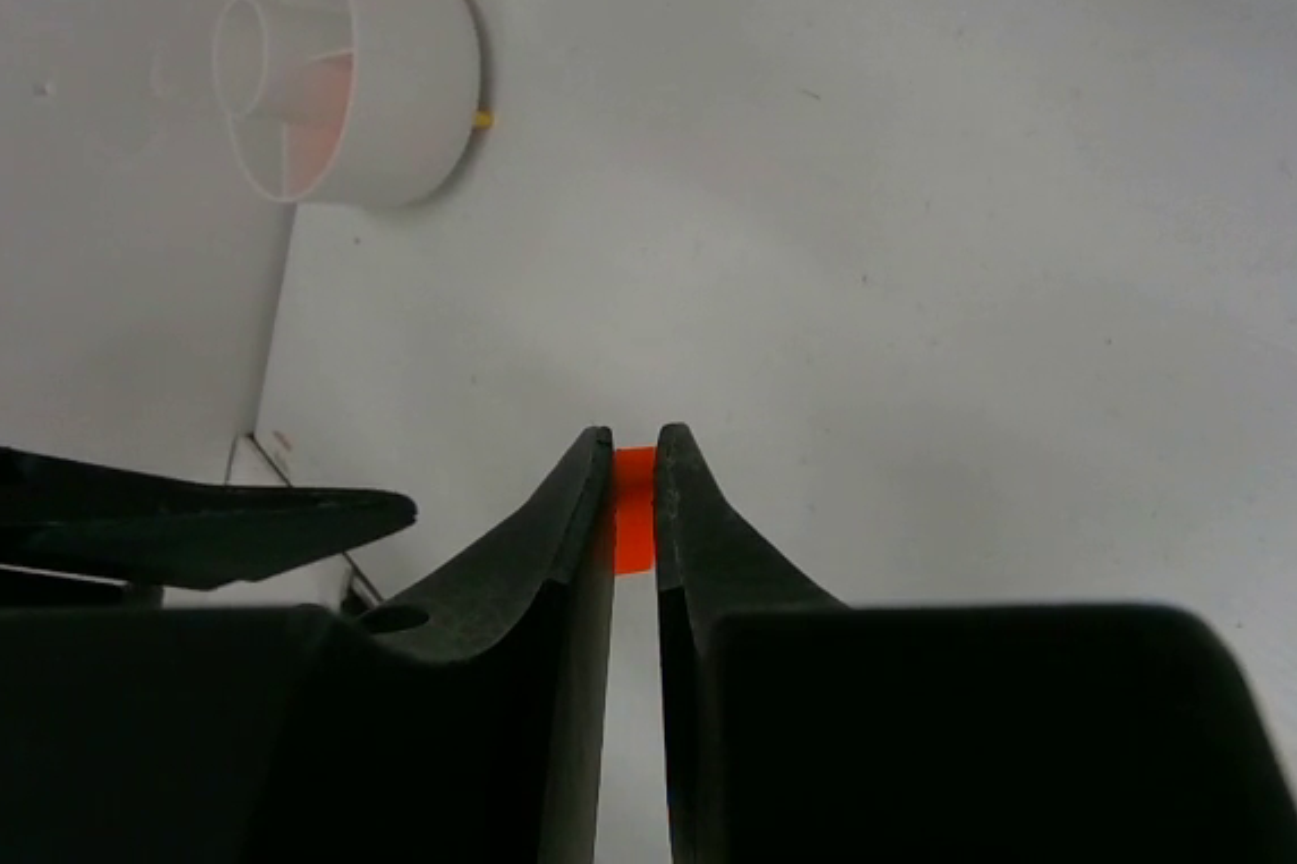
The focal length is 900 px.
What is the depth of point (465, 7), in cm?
49.5
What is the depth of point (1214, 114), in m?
0.280
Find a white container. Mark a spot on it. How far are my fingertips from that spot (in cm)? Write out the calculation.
Where the fingertips would meet: at (639, 442), depth ≈ 14.9 cm
White container: at (345, 48), depth ≈ 46.8 cm
Ahead = object depth − fingertip depth = 46.8 − 14.9 = 31.9 cm
Right of the fingertips ≈ -16.6 cm
Down from the fingertips ≈ -16.5 cm
Distance = √(ahead² + right² + down²) = √(31.9² + (-16.6)² + (-16.5)²) = 39.6 cm
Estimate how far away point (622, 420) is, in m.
0.460
